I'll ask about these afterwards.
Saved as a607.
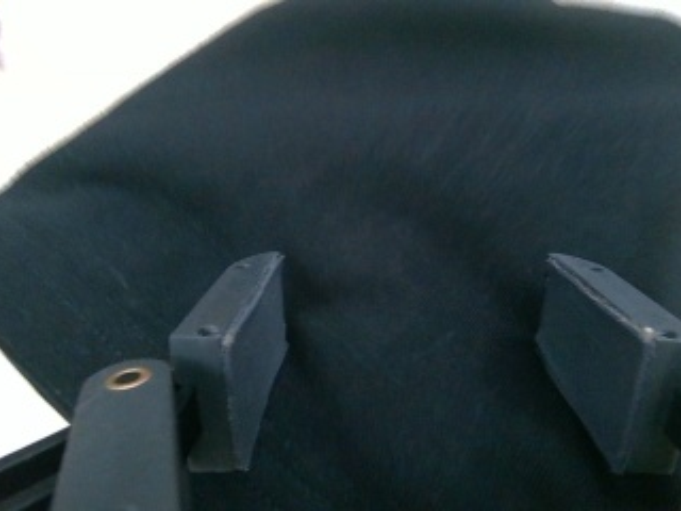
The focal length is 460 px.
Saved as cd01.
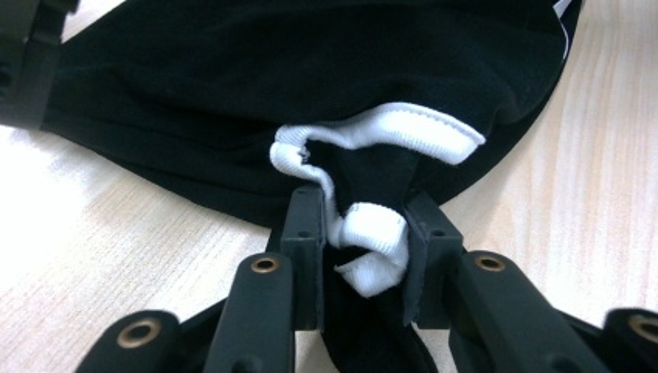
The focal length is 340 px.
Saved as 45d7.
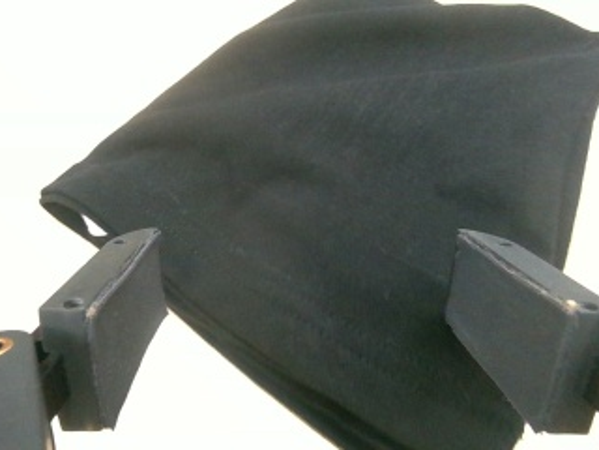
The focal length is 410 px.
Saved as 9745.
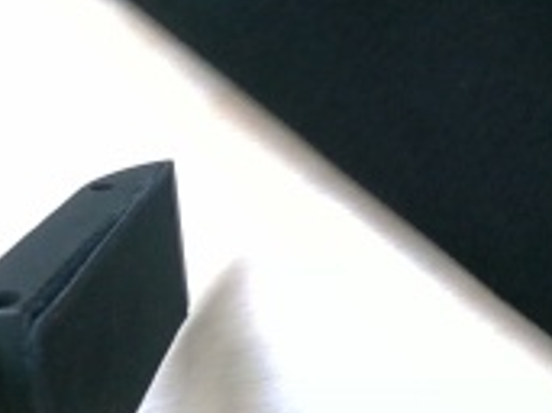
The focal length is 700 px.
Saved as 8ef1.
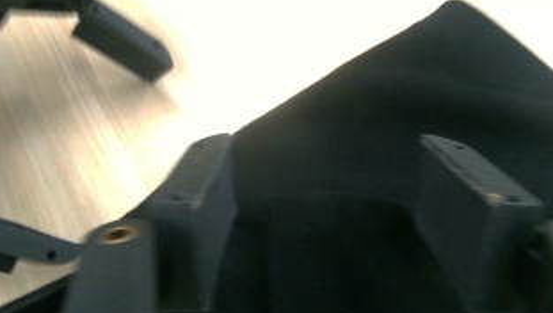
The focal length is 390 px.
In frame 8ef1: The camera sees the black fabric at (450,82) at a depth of 18.2 cm.
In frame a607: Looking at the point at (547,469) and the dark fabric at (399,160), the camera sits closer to the point at (547,469).
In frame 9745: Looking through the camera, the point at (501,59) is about 11.9 cm away.
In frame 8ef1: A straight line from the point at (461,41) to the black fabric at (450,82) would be 3.1 cm long.
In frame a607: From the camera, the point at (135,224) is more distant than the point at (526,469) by 4.6 cm.
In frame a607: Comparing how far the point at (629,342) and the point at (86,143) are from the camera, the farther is the point at (86,143).
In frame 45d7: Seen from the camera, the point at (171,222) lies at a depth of 13.5 cm.
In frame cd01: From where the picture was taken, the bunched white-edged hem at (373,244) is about 8.3 cm away.
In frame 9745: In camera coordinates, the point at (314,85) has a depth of 12.7 cm.
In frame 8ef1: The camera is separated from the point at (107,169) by 16.9 cm.
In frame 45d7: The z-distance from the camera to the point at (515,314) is 7.9 cm.
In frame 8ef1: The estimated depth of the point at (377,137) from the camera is 17.2 cm.
